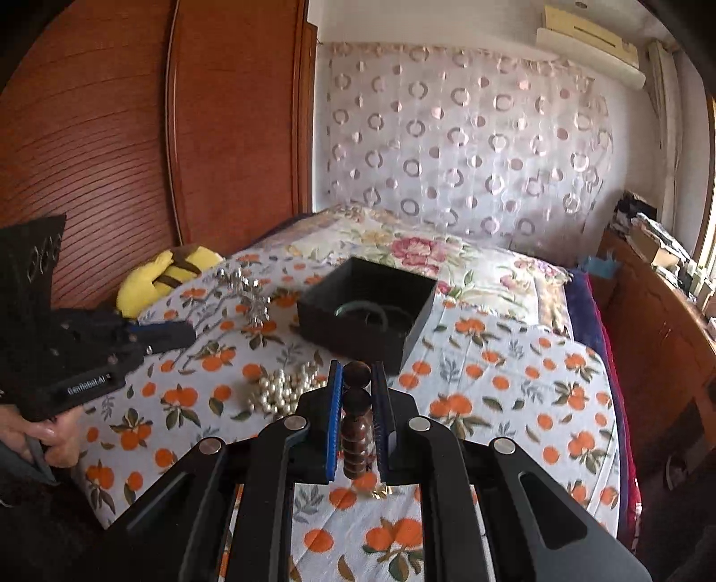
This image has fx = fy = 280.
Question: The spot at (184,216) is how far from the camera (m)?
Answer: 0.816m

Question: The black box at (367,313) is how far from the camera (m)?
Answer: 0.351m

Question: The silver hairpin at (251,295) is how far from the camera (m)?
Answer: 0.399m

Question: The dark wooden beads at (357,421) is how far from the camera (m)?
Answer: 0.106m

